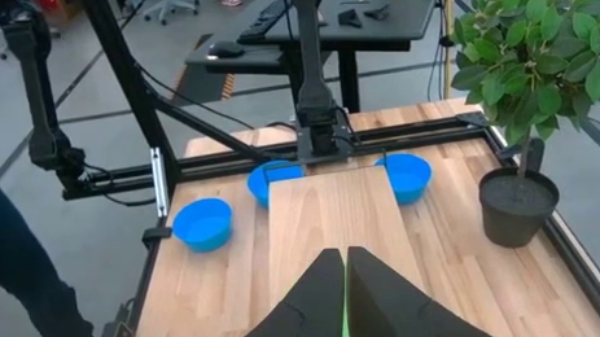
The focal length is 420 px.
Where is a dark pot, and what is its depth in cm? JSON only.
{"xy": [520, 201], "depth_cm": 68.2}
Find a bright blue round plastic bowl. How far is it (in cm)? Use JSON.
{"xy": [202, 218], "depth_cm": 87.6}
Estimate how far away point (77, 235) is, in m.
2.170
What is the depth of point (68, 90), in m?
3.274
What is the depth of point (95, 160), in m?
2.645
